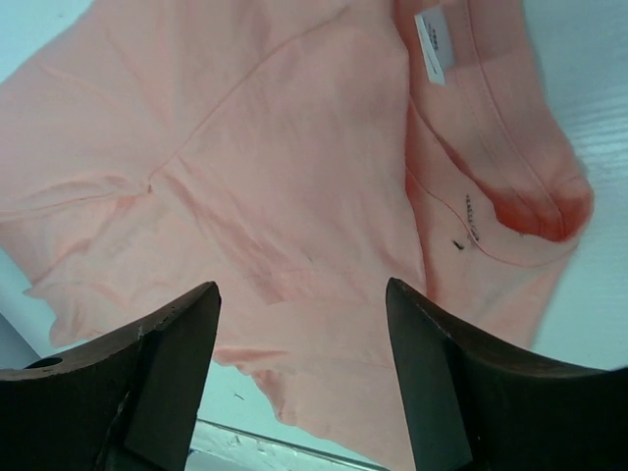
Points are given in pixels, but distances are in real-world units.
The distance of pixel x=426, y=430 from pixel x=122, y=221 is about 316 mm.
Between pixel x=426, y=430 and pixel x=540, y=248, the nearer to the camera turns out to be pixel x=426, y=430.
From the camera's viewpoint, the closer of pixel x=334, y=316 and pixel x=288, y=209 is pixel x=288, y=209.
